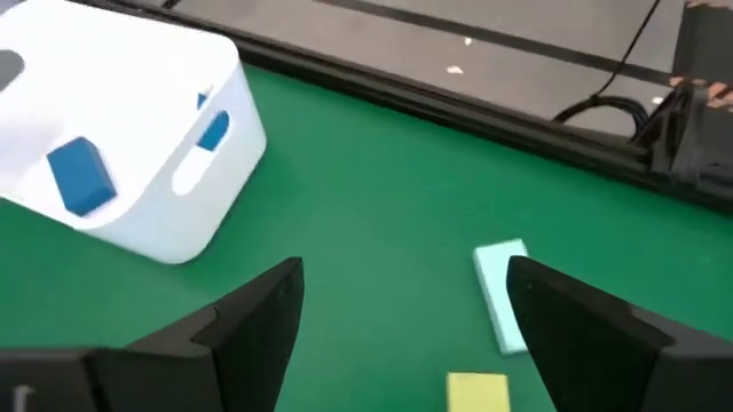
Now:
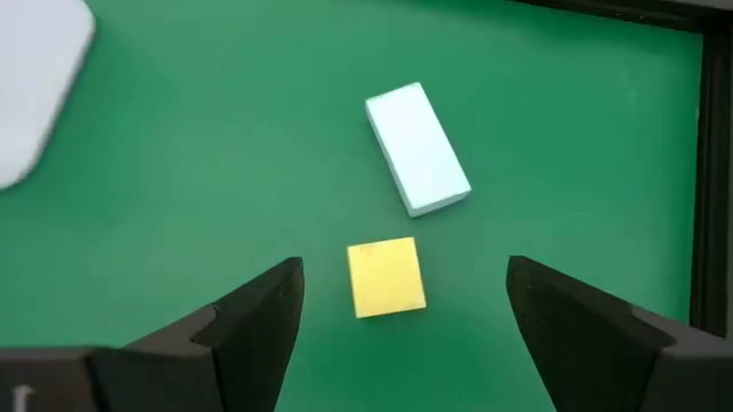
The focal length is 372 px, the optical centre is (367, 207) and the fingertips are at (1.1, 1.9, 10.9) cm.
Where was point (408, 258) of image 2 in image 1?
[499, 392]
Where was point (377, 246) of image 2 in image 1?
[472, 376]
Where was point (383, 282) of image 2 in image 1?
[476, 407]
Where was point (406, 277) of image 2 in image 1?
[495, 408]
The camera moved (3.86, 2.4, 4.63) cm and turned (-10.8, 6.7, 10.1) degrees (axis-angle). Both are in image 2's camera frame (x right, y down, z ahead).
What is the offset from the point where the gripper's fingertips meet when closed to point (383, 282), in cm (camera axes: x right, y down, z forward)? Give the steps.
Same point in image 1: (476, 407)
Lens distortion: small
With the camera's turn undone = (476, 407) rotated by (10.8, -6.7, -10.1) degrees = (448, 304)
Shift in x = 448 - 383 = 65 px
Pixels from centre = 448 - 367 = 81 px
Depth = (focal length * move right - pixels from centre * move ahead) / shift = (372 * 3.86 - 81 * 4.63) / 65 = (1435.92 - 375.03) / 65 = 1060.89 / 65 = 16.3 cm
Right of the camera = (x - centre x) * depth / focal length = (383 - 367) * 16.3 / 372 = 0.7 cm
Down from the camera = (y - centre y) * depth / focal length = (282 - 207) * 16.3 / 372 = 3.3 cm
Offset = (right, down, depth) - fingertips = (0.7, 3.3, 16.3) - (1.1, 1.9, 10.9) = (-0.4, 1.4, 5.4) cm
Between the fingers? no
